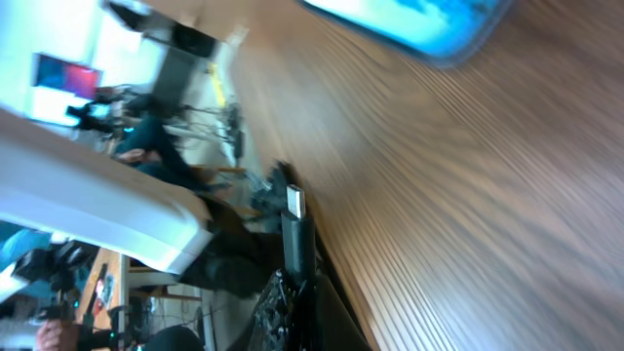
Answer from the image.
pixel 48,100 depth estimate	93.8 inches.
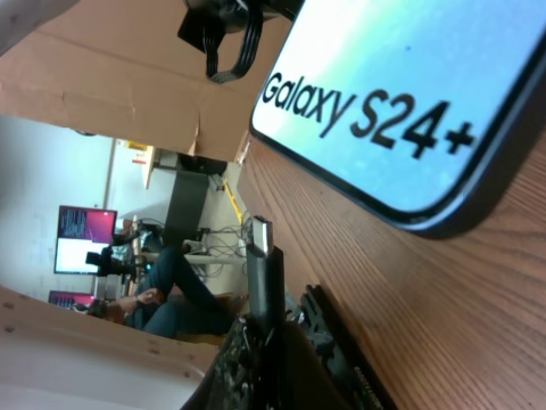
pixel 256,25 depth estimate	6.7 inches.
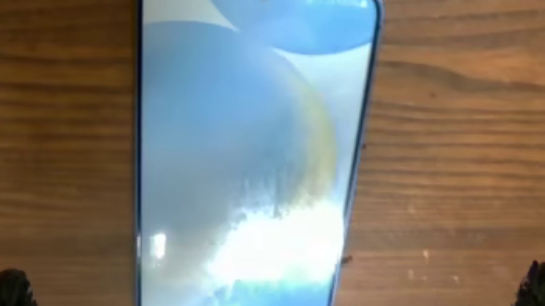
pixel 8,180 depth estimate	7.0 inches.
